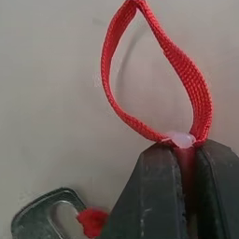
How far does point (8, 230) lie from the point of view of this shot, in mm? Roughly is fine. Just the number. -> 104
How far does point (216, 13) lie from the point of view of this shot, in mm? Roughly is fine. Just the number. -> 126
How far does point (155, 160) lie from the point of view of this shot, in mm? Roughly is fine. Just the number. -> 80
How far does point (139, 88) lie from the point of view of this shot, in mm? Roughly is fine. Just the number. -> 117
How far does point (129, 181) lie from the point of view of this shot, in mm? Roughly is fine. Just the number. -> 75
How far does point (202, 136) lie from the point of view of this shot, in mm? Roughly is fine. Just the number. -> 92
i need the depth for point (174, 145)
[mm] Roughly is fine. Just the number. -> 87
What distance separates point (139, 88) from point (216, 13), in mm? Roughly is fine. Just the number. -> 39
